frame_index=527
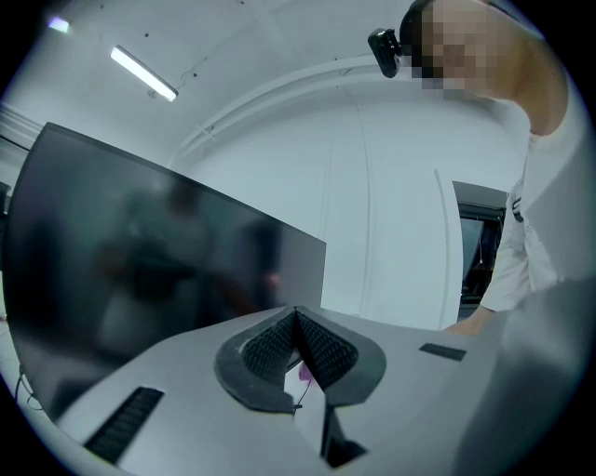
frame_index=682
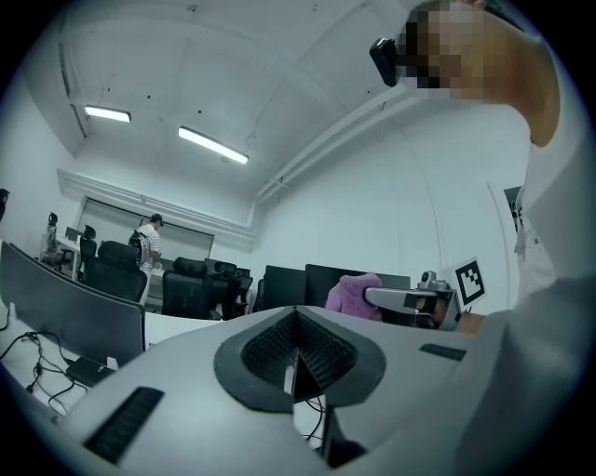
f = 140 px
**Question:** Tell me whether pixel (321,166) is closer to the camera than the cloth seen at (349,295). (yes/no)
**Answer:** No

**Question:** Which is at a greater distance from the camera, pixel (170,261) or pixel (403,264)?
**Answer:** Pixel (170,261)

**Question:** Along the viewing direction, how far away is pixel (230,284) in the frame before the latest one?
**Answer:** About 18.2 cm

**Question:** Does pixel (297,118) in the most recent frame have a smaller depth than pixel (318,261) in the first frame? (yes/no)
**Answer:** No

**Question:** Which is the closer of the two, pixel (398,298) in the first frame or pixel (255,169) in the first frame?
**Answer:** Pixel (398,298) in the first frame

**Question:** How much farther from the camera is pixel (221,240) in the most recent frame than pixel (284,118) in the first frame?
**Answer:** 172.6 cm

